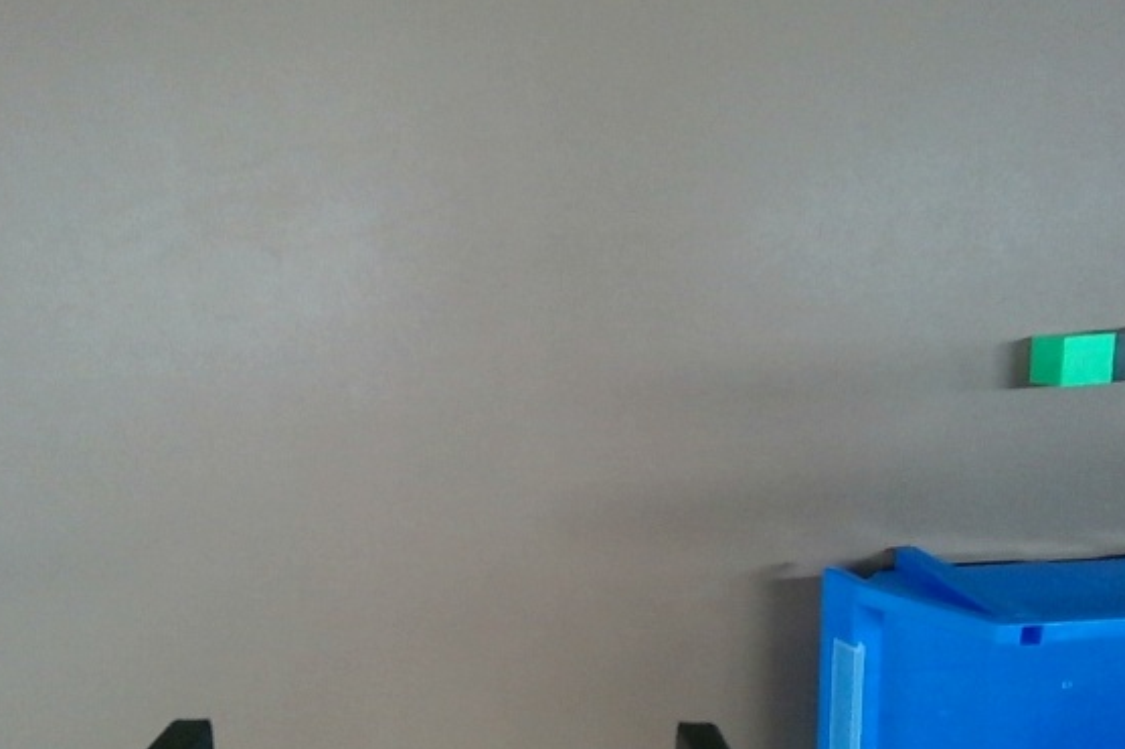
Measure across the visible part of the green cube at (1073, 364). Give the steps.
Actual span ≈ 3.5 cm
Edge pixels: (1073, 335), (1073, 385)
Span in pixels = 385 - 335 = 50 px
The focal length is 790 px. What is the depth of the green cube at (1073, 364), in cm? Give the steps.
Distance from the camera = focal length * actual span / span in pixels = 790 * 3.5 / 50 = 55.3 cm
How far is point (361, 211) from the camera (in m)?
0.562
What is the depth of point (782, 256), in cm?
56.2
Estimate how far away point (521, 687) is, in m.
0.628
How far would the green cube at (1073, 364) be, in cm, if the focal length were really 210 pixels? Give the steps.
Distance from the camera = focal length * actual span / span in pixels = 210 * 3.5 / 50 = 14.7 cm
